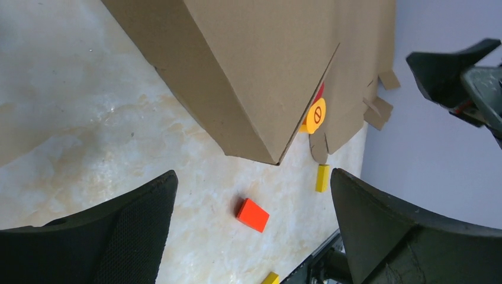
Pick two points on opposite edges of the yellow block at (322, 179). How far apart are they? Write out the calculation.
Actual size ≈ 5.1 cm
Edges: (321, 192), (324, 165)
Size in pixels = √((324 − 321)² + (192 − 165)²) = 27 px
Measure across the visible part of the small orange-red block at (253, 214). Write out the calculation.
Actual size ≈ 2.4 cm
Edges: (248, 225), (259, 206)
Size in pixels = √((259 − 248)² + (225 − 206)²) = 22 px
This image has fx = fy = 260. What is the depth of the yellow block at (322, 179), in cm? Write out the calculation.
Distance from the camera = focal length × actual size ÷ size in pixels = 260 × 5.1 ÷ 27 = 49.1 cm
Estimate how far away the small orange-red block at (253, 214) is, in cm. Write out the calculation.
Distance from the camera = focal length × actual size ÷ size in pixels = 260 × 2.4 ÷ 22 = 28.4 cm
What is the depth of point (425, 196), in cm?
72.2
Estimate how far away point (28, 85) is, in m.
0.129
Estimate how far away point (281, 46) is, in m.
0.202
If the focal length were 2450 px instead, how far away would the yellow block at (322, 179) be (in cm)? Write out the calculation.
Distance from the camera = focal length × actual size ÷ size in pixels = 2450 × 5.1 ÷ 27 = 462.8 cm
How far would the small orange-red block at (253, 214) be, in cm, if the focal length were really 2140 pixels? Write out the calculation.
Distance from the camera = focal length × actual size ÷ size in pixels = 2140 × 2.4 ÷ 22 = 233.5 cm
